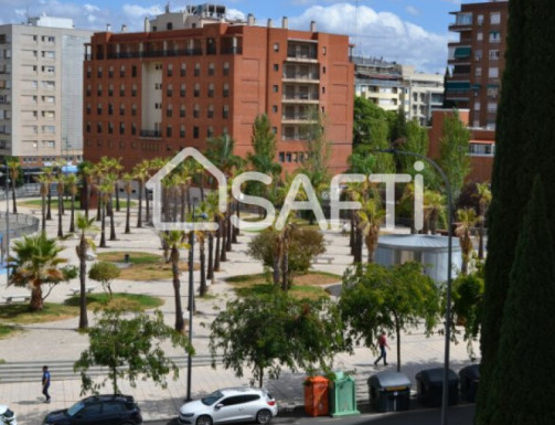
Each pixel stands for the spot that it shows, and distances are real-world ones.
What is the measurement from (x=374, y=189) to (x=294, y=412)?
36624 mm

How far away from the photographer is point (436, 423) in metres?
27.8

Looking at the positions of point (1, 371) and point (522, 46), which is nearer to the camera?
point (522, 46)

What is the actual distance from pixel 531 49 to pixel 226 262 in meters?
40.6

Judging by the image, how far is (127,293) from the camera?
47.9 m

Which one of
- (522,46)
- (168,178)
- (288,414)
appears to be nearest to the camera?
(522,46)

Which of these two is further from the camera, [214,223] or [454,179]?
[454,179]

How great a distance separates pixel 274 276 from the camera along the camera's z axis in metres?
46.0

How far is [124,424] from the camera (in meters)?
26.2

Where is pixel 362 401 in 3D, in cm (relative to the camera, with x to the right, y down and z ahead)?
(283, 628, 3068)

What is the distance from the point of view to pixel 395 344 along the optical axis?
37.9m

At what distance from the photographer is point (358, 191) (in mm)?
58128

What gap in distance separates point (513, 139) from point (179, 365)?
62.2 ft

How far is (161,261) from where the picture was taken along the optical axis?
57.8 metres

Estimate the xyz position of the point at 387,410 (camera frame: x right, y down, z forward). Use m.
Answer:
(3.50, 6.27, 29.27)

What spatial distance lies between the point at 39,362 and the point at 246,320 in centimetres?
1016

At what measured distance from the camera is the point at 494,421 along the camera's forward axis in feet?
57.8

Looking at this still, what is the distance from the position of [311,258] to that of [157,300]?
9914 mm

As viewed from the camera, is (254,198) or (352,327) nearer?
(352,327)

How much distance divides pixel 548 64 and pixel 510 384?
685 cm

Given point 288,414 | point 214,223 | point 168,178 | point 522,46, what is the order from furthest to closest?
point 168,178 → point 214,223 → point 288,414 → point 522,46

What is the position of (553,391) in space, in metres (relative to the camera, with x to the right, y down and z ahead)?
(5.11, 3.31, 17.05)

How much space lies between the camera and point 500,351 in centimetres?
1759
